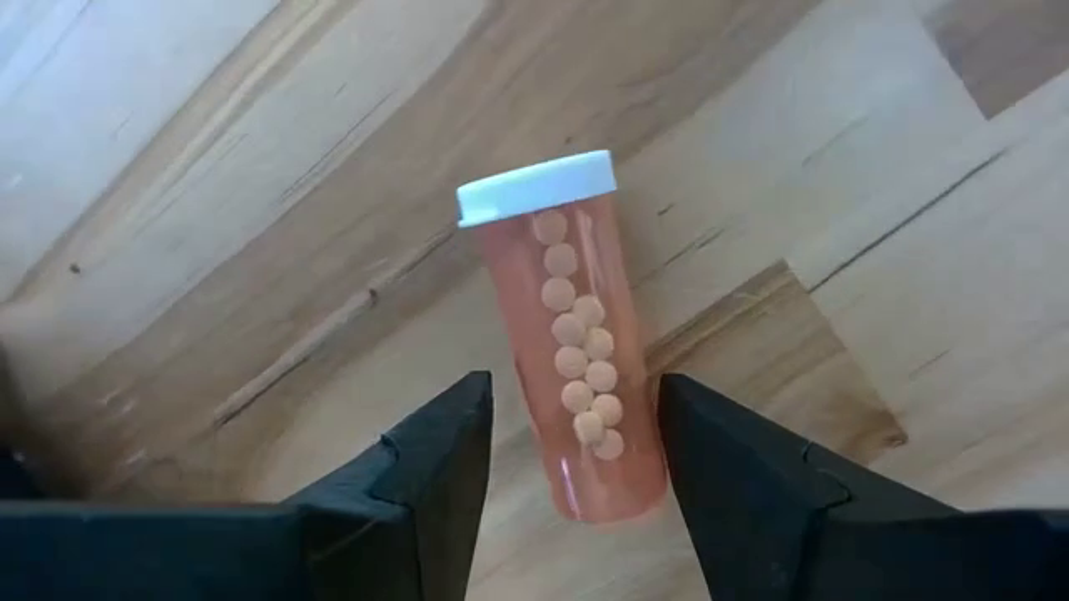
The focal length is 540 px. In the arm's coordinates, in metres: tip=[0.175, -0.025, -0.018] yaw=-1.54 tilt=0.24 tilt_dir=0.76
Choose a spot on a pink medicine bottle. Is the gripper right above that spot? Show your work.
Pink medicine bottle: at (575, 349)
Spot straight below the gripper: (588, 399)
Gap right in the image ≈ -0.001 m
Gap up in the image ≈ 0.014 m
Image right, in the arm's axes = (cos(yaw), sin(yaw)) = (cos(-1.54), sin(-1.54)) = (0.031, -1.000)
Image up, in the arm's axes = (-sin(yaw), cos(yaw)) = (1.000, 0.031)
Move = gap right × image right + gap up × image up = -0.001 × (0.031, -1.000) + 0.014 × (1.000, 0.031) = (0.014, 0.001) m
Target = tip + move = (0.175, -0.025) + (0.014, 0.001) = (0.189, -0.024) m
Length of the move = √(0.014² + 0.001²) = 0.014 m
Lined up (within 0.02 m)? 0.014 < 0.02, so yes
